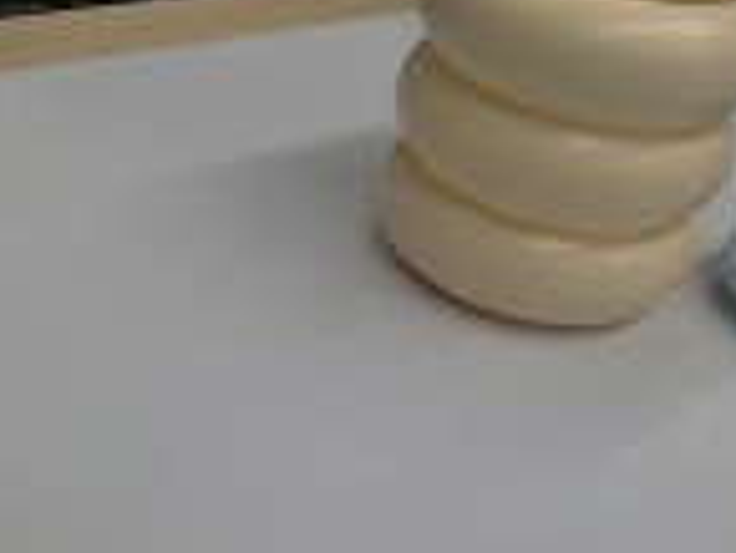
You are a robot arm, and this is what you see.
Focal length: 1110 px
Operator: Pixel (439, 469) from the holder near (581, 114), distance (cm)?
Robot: 10.1 cm
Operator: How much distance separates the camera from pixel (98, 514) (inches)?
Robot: 9.5 in
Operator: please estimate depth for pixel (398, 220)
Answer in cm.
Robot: 34.3 cm
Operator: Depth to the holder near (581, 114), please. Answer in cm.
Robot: 29.9 cm
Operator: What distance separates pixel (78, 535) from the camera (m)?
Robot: 0.236 m
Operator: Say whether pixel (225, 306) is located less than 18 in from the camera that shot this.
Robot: yes
